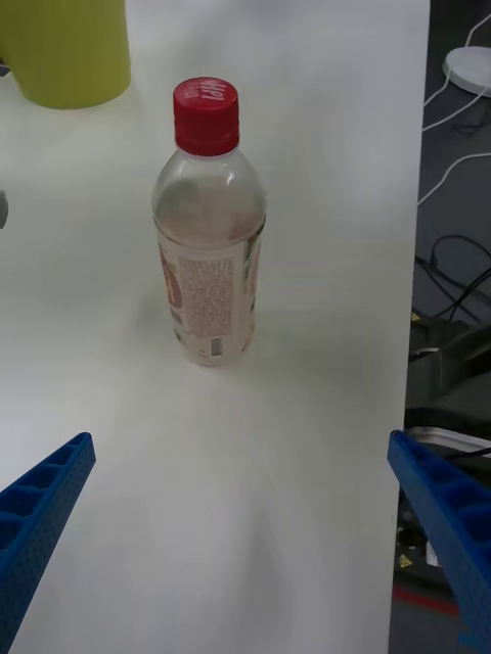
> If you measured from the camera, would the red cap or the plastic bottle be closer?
The red cap.
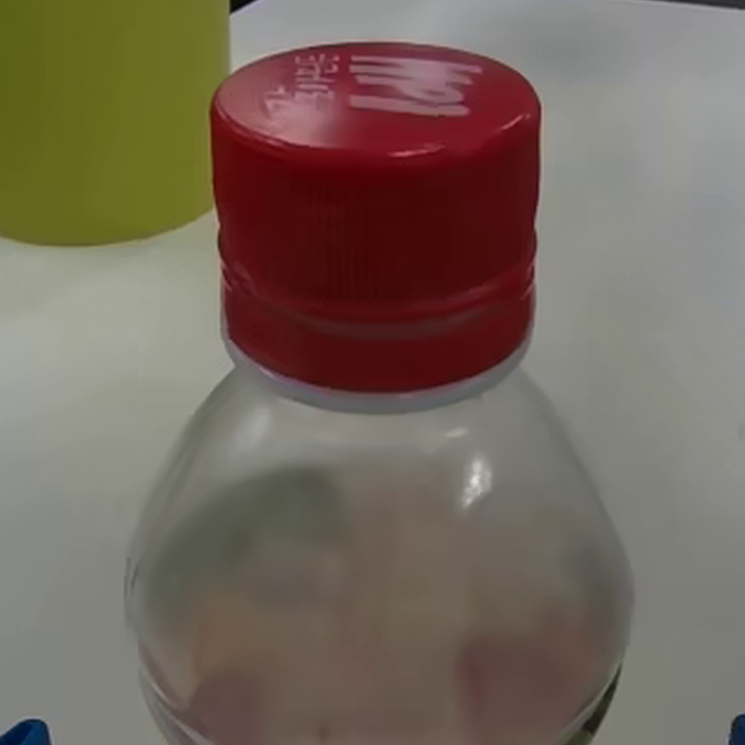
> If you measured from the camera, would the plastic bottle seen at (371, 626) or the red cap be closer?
The red cap.
